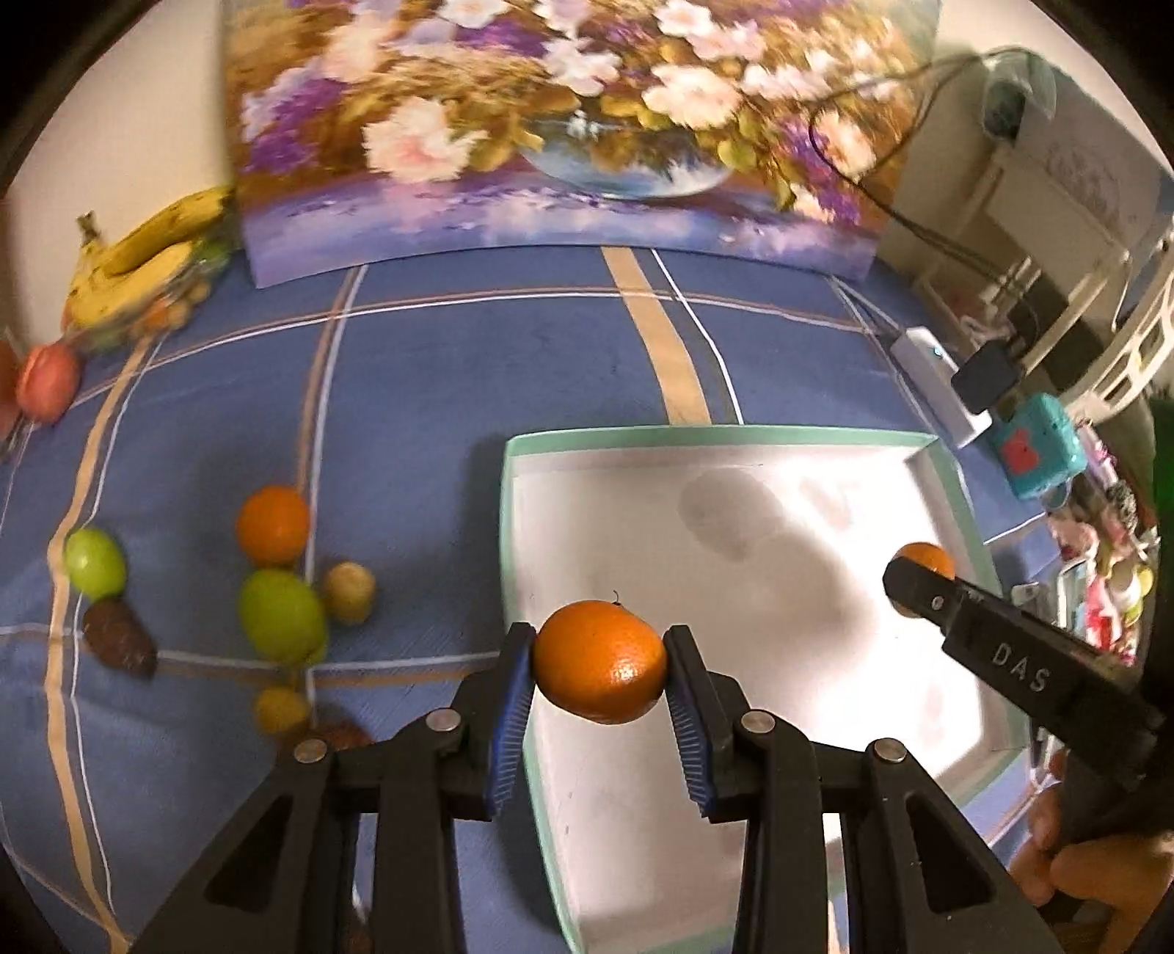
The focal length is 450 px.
In a mirrored copy of this image, which would be further right, the orange at (601, 664) or the green apple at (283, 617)?
the green apple

If the green apple and the orange at (601, 664) were accidentally swapped, on which side of the orange at (601, 664) would the green apple then be, left or right?
right

